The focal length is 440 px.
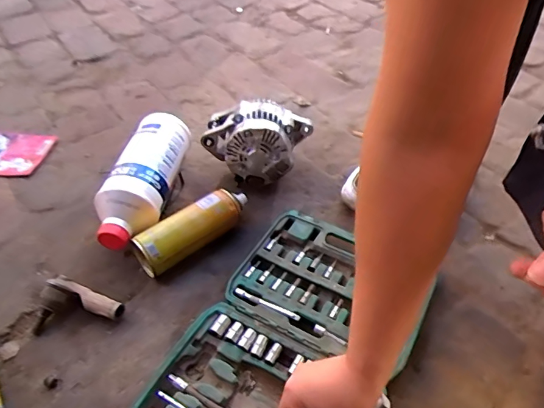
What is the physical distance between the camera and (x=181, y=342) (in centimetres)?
56.1

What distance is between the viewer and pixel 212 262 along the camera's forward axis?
68.9 centimetres

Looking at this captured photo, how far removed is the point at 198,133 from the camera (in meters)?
0.912

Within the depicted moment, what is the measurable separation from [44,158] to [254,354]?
62.9 centimetres

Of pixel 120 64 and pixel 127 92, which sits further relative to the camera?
pixel 120 64

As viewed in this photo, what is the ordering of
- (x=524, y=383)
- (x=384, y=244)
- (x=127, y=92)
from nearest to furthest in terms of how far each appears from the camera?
(x=384, y=244), (x=524, y=383), (x=127, y=92)

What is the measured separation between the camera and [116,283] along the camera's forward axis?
664 millimetres

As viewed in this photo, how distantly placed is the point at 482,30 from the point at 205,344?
1.558 ft

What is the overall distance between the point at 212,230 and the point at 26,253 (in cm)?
30.8

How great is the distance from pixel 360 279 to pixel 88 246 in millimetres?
509

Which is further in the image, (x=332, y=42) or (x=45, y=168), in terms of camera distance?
(x=332, y=42)

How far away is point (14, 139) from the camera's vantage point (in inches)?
37.75

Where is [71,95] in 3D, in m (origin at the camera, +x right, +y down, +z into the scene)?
(-0.486, -0.263, 1.087)

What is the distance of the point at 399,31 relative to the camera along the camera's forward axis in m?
0.255

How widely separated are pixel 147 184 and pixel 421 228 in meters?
0.474

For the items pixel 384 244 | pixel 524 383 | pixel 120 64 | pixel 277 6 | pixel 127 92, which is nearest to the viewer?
pixel 384 244

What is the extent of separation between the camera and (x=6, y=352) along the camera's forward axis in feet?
1.967

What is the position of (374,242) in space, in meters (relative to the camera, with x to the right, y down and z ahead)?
(0.078, 0.029, 0.334)

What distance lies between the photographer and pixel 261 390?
0.530 meters

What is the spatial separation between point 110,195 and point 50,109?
50.8 centimetres

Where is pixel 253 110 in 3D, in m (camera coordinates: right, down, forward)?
(-0.032, -0.157, 0.748)

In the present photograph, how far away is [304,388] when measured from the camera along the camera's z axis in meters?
0.422
